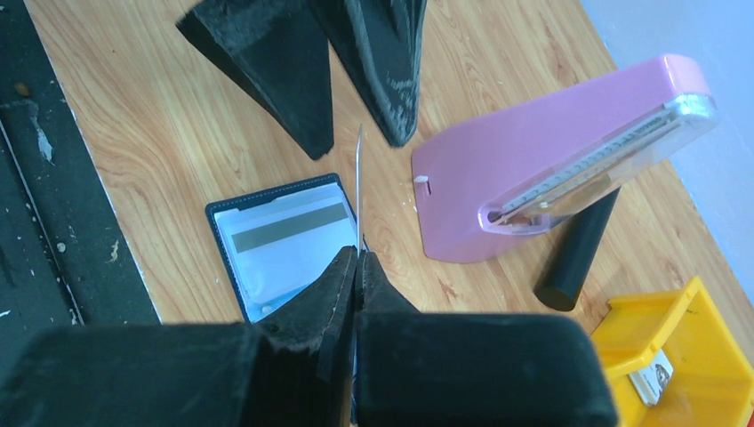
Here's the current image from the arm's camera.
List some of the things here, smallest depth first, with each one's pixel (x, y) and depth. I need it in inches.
1. black card holder: [249, 201], 10.6 in
2. black cylinder: [560, 288], 13.8 in
3. yellow plastic bin: [711, 384], 14.8 in
4. small white box: [649, 382], 15.2 in

